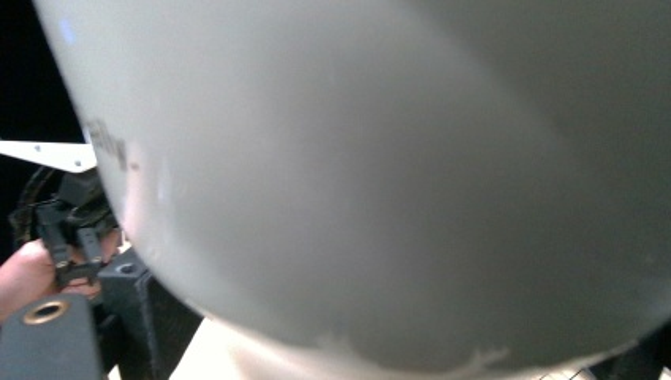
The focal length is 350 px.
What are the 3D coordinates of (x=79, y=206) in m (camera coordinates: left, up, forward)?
(0.230, -0.015, 0.308)

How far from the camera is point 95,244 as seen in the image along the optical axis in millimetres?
293

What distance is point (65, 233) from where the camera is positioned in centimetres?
29.7

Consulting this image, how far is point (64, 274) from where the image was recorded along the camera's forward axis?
27.3cm

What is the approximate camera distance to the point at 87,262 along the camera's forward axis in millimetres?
284

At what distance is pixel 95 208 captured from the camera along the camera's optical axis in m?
0.323

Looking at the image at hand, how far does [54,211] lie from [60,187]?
0.022m

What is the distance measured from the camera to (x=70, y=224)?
0.297 metres

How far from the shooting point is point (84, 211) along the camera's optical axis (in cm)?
31.2

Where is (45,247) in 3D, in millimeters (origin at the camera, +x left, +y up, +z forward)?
(249, -50, 293)

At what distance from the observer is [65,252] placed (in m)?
0.285

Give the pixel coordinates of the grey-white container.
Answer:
(410, 173)
